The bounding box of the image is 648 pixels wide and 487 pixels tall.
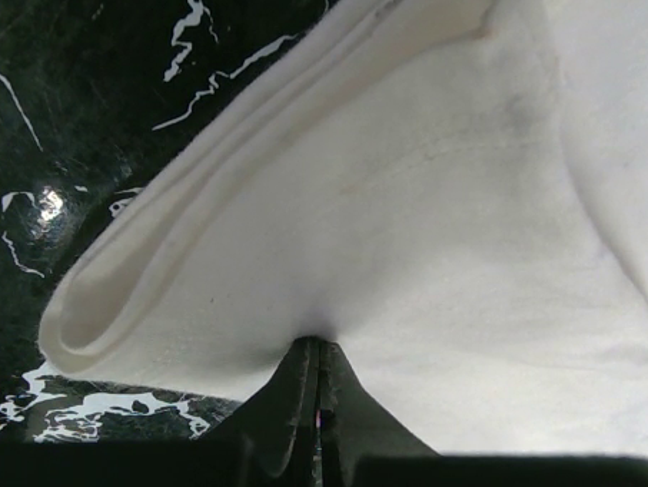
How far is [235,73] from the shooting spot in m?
0.09

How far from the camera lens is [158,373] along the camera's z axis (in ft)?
0.46

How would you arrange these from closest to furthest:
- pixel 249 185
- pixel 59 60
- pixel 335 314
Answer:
pixel 59 60 → pixel 249 185 → pixel 335 314

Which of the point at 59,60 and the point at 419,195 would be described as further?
the point at 419,195

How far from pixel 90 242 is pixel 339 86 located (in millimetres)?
56

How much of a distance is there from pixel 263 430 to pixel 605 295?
0.12 m

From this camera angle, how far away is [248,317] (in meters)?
0.13

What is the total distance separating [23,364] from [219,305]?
0.05m

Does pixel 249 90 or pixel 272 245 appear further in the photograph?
pixel 272 245

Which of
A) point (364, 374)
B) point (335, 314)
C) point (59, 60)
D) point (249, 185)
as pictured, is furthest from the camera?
point (364, 374)

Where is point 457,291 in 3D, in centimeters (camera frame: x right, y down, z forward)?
(3.4, 1.2, 14.1)

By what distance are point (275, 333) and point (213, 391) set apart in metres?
0.03

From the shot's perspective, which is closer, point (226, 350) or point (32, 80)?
point (32, 80)

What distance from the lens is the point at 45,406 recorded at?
148 millimetres

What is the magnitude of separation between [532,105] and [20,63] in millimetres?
85

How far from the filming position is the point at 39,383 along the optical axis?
0.14 metres

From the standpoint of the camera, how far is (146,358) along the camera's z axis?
136 mm

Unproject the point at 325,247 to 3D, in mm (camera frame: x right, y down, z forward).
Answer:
(0, 1, 121)

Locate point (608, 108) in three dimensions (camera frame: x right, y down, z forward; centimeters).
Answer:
(5.6, -2.6, 11.0)

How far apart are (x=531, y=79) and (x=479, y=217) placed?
33 mm

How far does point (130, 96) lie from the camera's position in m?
0.09

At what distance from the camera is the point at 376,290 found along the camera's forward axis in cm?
13.5

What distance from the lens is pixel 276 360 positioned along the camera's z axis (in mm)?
147
